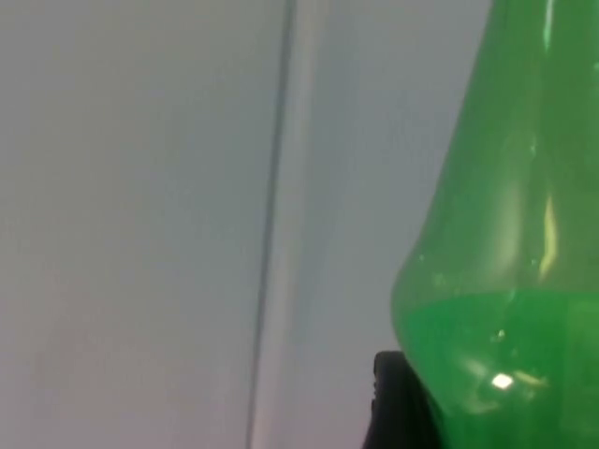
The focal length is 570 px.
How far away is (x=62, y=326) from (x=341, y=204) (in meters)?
0.200

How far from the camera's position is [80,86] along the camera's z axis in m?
0.337

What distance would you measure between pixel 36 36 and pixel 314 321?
0.826ft

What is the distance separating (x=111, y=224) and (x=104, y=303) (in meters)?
0.054

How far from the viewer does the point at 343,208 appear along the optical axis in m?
0.395

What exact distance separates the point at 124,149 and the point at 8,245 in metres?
0.091

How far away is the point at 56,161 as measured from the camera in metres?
0.346

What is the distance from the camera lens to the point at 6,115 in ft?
1.079

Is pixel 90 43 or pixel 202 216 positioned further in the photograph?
pixel 202 216

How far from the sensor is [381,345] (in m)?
0.445

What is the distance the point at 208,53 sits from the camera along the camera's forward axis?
0.352 m

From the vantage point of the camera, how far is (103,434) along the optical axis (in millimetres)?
403

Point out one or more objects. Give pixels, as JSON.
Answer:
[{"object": "green bottle", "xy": [505, 282]}]

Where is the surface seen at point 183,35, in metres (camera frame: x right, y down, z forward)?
(-0.071, -0.119, 0.344)

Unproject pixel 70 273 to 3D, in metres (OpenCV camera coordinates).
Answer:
(-0.148, 0.025, 0.367)

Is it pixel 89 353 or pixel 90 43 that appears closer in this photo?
pixel 90 43

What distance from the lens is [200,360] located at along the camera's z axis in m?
0.406
